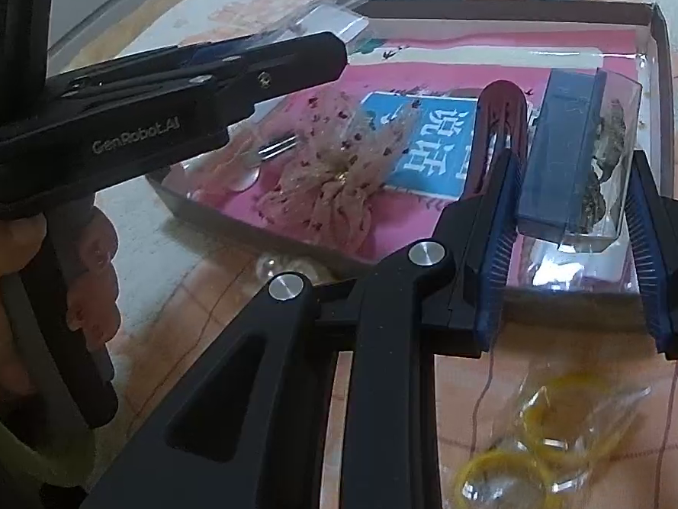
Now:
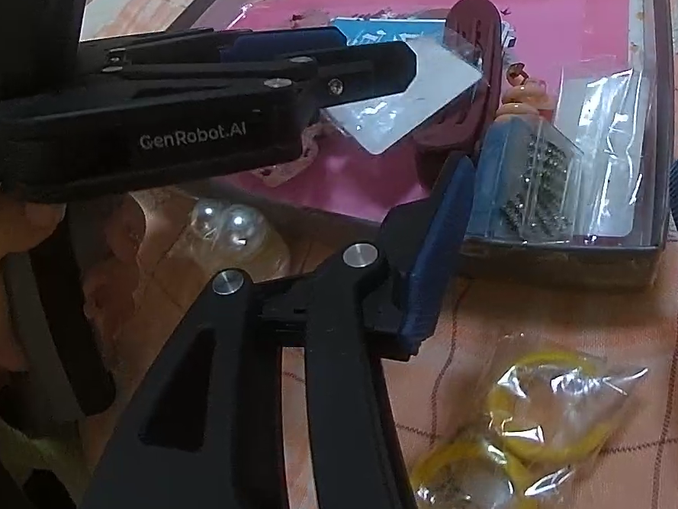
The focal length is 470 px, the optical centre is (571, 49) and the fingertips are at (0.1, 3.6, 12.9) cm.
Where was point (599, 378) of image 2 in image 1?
[610, 397]
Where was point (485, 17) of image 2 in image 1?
[512, 100]
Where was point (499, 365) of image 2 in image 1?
[529, 388]
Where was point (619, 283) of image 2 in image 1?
[630, 323]
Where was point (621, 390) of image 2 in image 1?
[628, 406]
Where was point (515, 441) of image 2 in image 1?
[543, 447]
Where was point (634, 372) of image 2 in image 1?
[638, 392]
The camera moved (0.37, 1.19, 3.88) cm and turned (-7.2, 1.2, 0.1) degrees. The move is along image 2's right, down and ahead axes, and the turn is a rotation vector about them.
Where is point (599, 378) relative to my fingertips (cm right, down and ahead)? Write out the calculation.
Match in image 1: (610, 397)
Lens distortion: too large to triangulate
Depth ≈ 11.4 cm
Right of the camera ≈ 0.8 cm
Down from the camera ≈ 9.7 cm
Offset = (right, down, depth) - fingertips = (0.8, 9.7, 11.4) - (0.1, 3.6, 12.9) = (0.7, 6.1, -1.5) cm
Is that point where the fingertips would close? no
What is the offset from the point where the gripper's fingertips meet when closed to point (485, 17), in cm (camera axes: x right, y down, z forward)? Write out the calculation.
Match in image 1: (512, 100)
Lens distortion: small
Without the rotation = (512, 100) rotated by (7.2, -1.2, -0.1) degrees = (502, 41)
Disparity in y = 41 - 17 = 24 px
Pixels from centre = 41 - 49 = -8 px
Depth = (focal length · move down - pixels from centre · move ahead) / disparity = (470 · 1.19 - (-8) · 3.88) / 24 = (559.3 - (-31.04)) / 24 = 590.34 / 24 = 24.6 cm
Right of the camera = (x - centre x) · depth / focal length = (485 - 571) · 24.6 / 470 = -4.5 cm
Down from the camera = (y - centre y) · depth / focal length = (17 - 49) · 24.6 / 470 = -1.7 cm
Offset = (right, down, depth) - fingertips = (-4.5, -1.7, 24.6) - (0.1, 3.6, 12.9) = (-4.6, -5.3, 11.7) cm
Is that point where the fingertips would close? no
